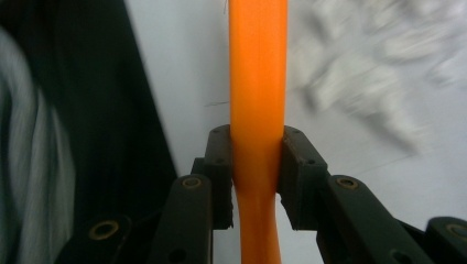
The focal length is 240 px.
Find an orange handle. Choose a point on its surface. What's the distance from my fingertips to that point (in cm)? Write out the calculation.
Where the fingertips would meet: pixel (252, 145), depth ≈ 11.2 cm
Orange handle: pixel (257, 15), depth ≈ 8.2 cm
Ahead = object depth − fingertip depth = 8.2 − 11.2 = -3.0 cm
Right of the fingertips ≈ -0.1 cm
Down from the fingertips ≈ -4.6 cm
Distance = √(ahead² + right² + down²) = √((-3.0)² + (-0.1)² + (-4.6)²) = 5.5 cm
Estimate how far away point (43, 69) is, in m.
0.239
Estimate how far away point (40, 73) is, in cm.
23.9
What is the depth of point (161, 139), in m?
0.213
